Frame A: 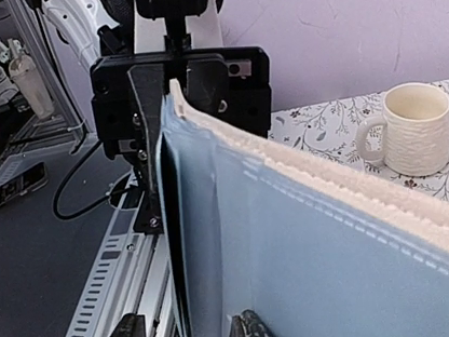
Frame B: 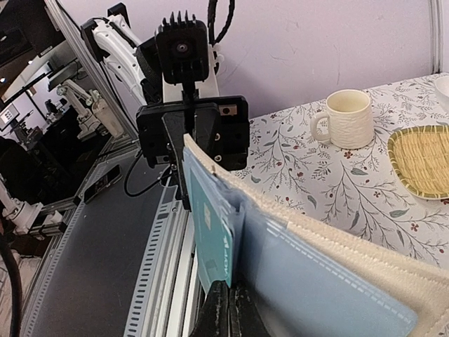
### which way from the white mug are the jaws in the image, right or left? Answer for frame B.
left

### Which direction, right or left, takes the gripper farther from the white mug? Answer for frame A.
left

